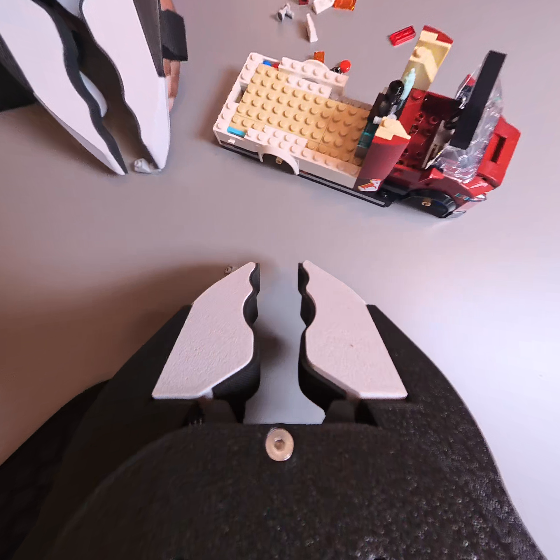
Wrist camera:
**Question:** In three-dimensional space, how far apart are the spot at pixel 548,267 and the spot at pixel 155,199? Reply in plain English.
**Answer:** It's about 279 millimeters.

**Question:** In three-dimensional space, how far apart are the spot at pixel 558,206 and the spot at pixel 412,92? Reply in plain English.
**Answer:** It's about 126 millimeters.

**Question:** In three-dimensional space, how far apart are the spot at pixel 554,514 and the spot at pixel 92,321? Reply in plain English.
**Answer:** It's about 323 millimeters.

